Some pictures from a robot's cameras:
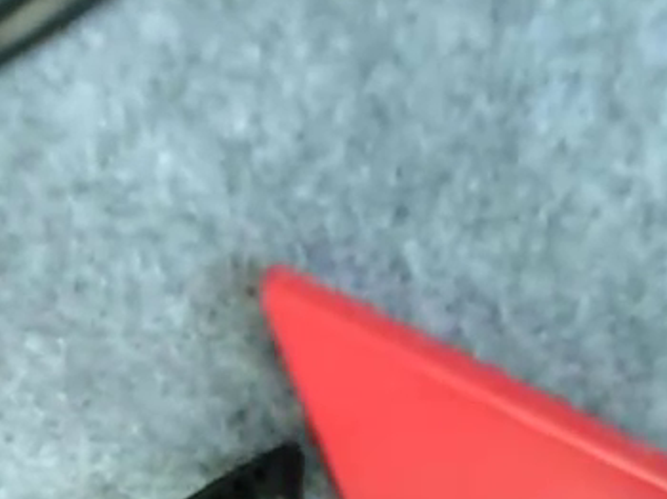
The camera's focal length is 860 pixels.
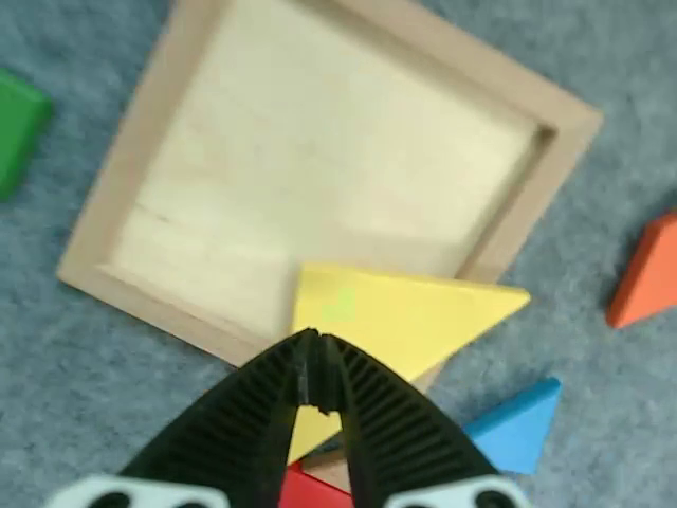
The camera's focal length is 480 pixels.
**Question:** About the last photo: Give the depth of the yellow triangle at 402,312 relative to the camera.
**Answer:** About 14.4 cm.

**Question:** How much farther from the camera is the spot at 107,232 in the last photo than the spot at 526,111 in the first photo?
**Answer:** 4.8 cm.

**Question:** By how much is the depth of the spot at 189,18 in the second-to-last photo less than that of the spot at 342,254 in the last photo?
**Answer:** 5.6 cm.

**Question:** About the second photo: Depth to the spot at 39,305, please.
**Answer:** About 15.8 cm.

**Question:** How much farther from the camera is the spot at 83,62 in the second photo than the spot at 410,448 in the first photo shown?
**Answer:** 3.9 cm.

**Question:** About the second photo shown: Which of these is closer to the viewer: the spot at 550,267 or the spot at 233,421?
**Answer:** The spot at 233,421.

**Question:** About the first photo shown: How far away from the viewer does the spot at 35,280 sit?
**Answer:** About 10.7 cm.

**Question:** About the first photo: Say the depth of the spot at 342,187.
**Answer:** About 10.1 cm.

